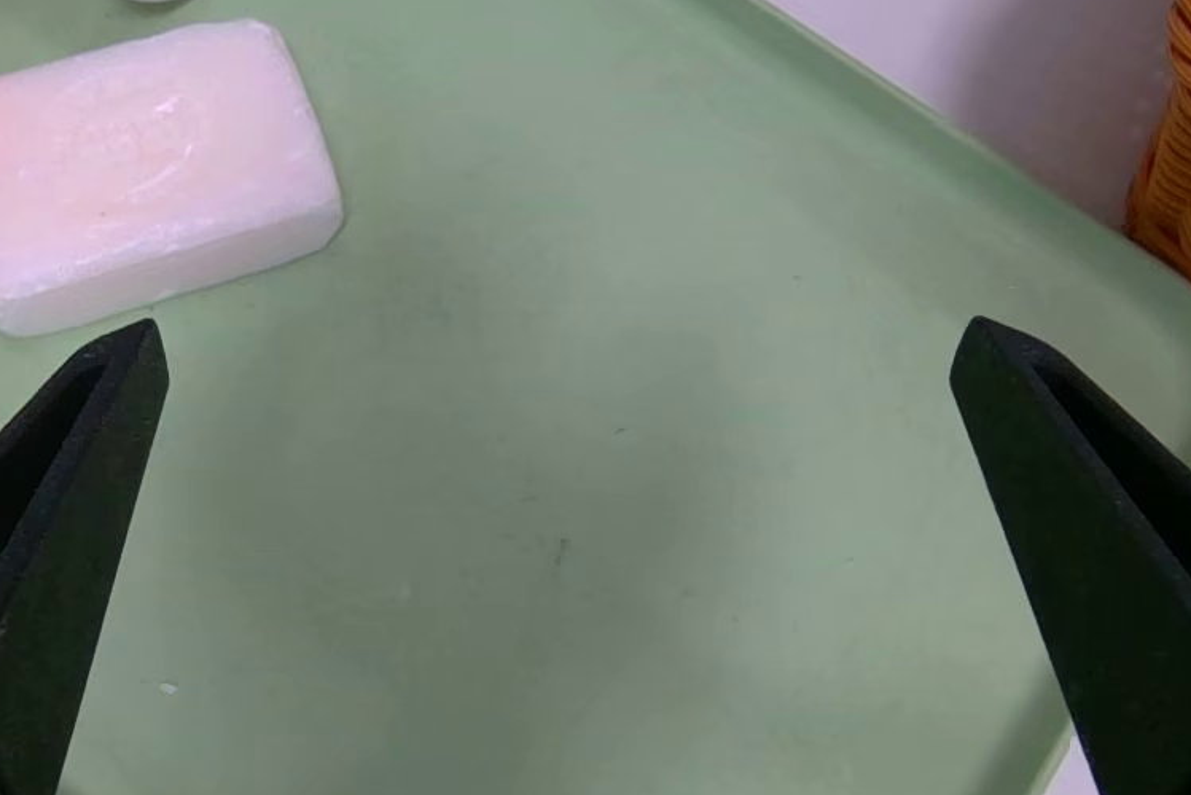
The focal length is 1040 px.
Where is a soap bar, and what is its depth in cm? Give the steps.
Location: (136, 161)
Opposite edges: (99, 49), (172, 295)
Size in pixels = √((172 - 99)² + (295 - 49)²) = 257 px
True size ≈ 6.2 cm
Depth = focal length × true size / size in pixels = 1040 × 6.2 / 257 = 25.1 cm
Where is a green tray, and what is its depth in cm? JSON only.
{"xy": [575, 663], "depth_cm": 23.0}
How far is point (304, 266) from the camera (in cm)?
26.1
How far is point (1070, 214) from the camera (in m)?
0.267
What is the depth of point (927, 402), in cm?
25.6
